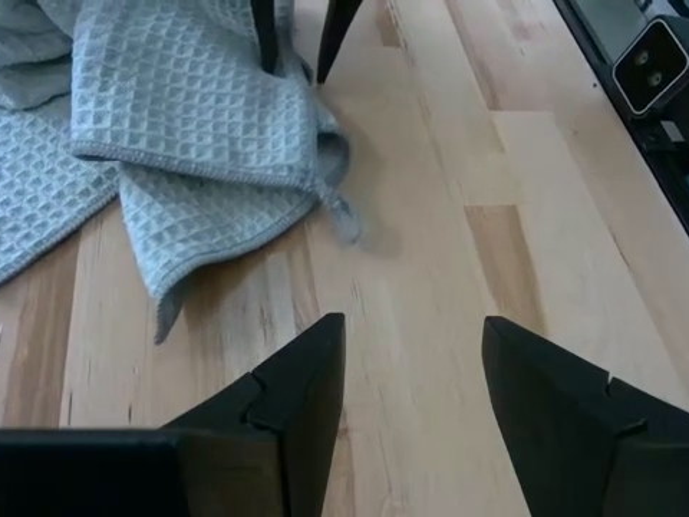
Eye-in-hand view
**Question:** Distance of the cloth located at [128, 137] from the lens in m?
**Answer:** 0.208 m.

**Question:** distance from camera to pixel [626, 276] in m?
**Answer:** 0.232 m.

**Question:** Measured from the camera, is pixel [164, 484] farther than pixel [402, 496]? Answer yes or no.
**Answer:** No.

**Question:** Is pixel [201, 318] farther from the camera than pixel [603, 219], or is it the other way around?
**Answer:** Pixel [603, 219].

